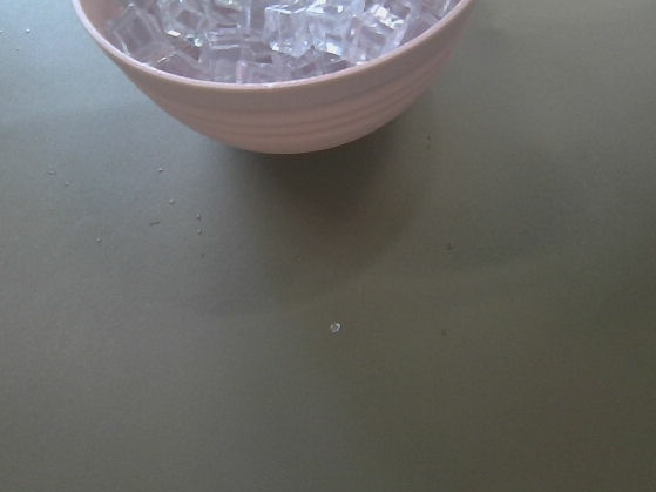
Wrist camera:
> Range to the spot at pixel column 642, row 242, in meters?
0.270 meters
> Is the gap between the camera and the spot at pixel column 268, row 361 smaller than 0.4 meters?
yes
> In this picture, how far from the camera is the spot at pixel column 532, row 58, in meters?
0.332 meters
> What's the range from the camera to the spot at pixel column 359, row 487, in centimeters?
22.9 centimeters
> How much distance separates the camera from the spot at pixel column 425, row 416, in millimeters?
240 millimeters
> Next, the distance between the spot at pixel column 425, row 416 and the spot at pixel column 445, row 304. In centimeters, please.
5.4 centimeters
